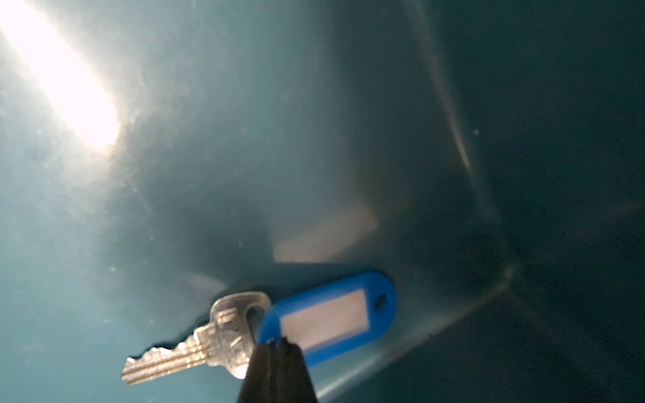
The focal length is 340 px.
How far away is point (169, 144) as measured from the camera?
83mm

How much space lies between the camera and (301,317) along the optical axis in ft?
0.349

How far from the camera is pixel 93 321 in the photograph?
0.315 feet

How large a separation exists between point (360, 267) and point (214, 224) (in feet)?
0.161

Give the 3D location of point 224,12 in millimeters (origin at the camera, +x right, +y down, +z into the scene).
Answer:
(-23, -41, 72)

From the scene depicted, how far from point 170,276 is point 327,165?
0.057 m

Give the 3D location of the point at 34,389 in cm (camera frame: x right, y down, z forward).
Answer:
(-9.0, 5.4, 9.8)

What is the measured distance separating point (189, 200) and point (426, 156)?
0.073 m

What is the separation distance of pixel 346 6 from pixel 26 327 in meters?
0.122

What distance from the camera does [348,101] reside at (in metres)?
0.094

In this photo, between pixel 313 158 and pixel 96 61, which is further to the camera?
pixel 313 158

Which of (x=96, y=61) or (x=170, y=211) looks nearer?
(x=96, y=61)

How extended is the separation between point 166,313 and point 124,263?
20 mm

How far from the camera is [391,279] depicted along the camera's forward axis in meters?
0.118

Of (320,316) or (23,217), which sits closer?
(23,217)

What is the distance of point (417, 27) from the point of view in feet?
0.299

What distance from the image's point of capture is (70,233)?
3.31 inches

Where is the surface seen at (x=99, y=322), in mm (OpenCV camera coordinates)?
(-68, 34, 97)

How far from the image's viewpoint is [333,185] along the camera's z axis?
0.339ft

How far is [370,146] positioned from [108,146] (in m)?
0.072

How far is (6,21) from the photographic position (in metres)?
0.060
